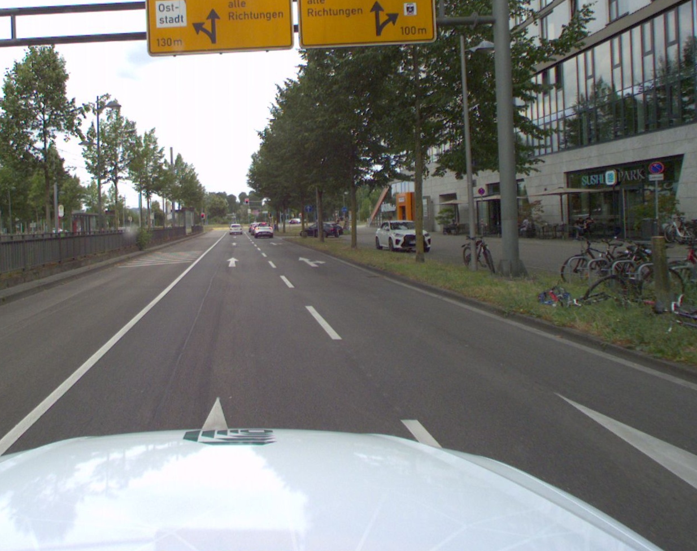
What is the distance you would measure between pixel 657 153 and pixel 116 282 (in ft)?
80.6

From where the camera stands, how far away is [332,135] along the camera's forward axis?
24.6m

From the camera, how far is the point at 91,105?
51.5 feet

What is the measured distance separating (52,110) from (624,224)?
27.0m

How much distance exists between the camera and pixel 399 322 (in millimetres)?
8897

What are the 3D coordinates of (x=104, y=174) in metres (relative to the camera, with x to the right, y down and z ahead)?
(-12.15, -4.88, 24.97)

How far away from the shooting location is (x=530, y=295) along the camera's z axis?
10.3 meters

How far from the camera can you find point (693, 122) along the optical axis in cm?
2580

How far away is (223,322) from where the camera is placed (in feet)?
27.0

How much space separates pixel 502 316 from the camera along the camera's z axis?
9.70 meters

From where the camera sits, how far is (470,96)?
18.8 meters

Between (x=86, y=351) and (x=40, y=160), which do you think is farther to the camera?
(x=40, y=160)

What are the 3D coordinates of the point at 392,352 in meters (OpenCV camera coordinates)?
(0.42, 0.87, 6.75)

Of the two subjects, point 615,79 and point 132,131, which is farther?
point 615,79

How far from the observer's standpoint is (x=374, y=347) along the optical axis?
6984 mm

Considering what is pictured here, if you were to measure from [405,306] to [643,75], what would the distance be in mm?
24406

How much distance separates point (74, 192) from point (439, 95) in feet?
154

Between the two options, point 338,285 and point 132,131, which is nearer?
point 338,285

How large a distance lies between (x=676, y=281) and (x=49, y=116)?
16.5 m

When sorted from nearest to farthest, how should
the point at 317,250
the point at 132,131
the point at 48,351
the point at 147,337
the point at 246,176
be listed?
the point at 48,351 → the point at 147,337 → the point at 132,131 → the point at 317,250 → the point at 246,176

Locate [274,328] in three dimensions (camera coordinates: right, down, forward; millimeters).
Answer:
(-1129, 746, 7915)

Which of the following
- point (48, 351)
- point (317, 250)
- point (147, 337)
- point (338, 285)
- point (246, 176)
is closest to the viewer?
point (48, 351)

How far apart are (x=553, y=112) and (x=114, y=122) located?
1004 inches
